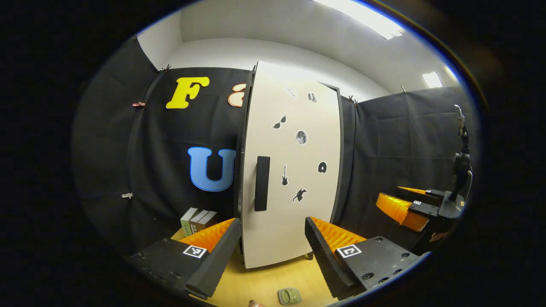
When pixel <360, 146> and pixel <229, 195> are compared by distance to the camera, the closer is pixel <229, 195>.
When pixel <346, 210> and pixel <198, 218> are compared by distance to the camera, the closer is pixel <198, 218>.
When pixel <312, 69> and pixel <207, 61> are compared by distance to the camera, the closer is pixel <207, 61>.
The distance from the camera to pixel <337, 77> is 113.9 centimeters.
